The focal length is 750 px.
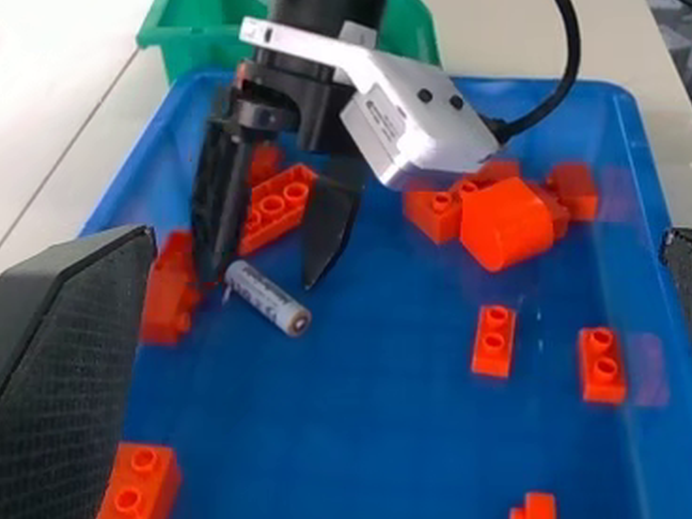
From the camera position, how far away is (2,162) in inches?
17.44

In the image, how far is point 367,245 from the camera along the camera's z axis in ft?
1.185

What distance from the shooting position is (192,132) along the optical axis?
381mm

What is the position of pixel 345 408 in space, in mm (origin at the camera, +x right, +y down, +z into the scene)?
(-1, 58, 296)

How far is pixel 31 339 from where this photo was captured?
68 mm

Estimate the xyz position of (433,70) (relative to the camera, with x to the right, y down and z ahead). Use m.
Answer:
(0.032, -0.070, 0.271)

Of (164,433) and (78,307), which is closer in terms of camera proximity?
(78,307)

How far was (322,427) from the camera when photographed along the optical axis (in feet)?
0.952

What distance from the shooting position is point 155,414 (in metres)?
0.296

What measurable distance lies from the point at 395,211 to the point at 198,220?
0.108 meters

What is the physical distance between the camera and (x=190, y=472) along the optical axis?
0.277m

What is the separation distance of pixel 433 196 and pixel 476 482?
5.59 inches

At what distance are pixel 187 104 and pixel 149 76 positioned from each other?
6.26 inches

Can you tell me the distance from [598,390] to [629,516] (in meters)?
0.048

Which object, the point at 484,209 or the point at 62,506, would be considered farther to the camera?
the point at 484,209

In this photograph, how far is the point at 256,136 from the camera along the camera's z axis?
300mm

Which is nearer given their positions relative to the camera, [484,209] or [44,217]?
[484,209]
